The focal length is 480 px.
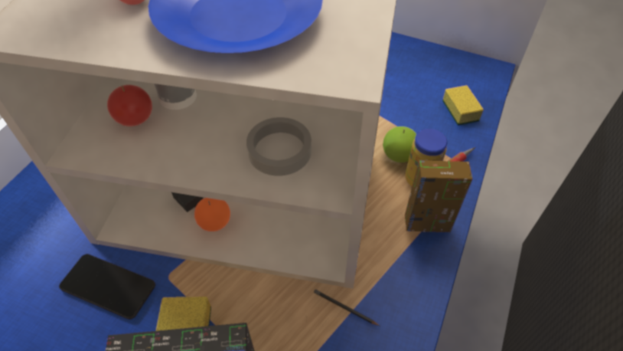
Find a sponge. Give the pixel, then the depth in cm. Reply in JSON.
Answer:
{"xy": [462, 105], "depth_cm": 107.0}

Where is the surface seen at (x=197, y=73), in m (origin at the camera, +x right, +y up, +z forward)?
(-0.123, 0.110, 0.526)

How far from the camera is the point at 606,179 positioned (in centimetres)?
106.8

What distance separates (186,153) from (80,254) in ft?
1.072

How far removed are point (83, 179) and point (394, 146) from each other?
572 millimetres

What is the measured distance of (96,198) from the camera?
86.8cm

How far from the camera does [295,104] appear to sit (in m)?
0.800

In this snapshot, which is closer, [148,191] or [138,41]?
[138,41]

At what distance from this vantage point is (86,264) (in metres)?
0.867

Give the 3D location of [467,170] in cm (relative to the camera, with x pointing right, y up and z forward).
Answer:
(25.7, 0.8, 79.2)

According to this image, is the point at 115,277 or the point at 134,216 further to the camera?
the point at 134,216

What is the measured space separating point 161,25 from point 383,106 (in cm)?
66.9

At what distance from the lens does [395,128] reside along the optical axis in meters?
0.991

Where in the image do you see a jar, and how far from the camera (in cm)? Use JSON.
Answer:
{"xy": [425, 150], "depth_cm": 88.1}

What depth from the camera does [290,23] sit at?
1.864 ft

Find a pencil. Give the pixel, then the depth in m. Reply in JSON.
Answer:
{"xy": [345, 307], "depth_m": 0.815}

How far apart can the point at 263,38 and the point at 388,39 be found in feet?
0.475

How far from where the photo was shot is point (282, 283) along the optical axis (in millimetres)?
851

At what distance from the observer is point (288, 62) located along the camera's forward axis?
53.8 cm

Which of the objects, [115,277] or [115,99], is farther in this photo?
[115,277]
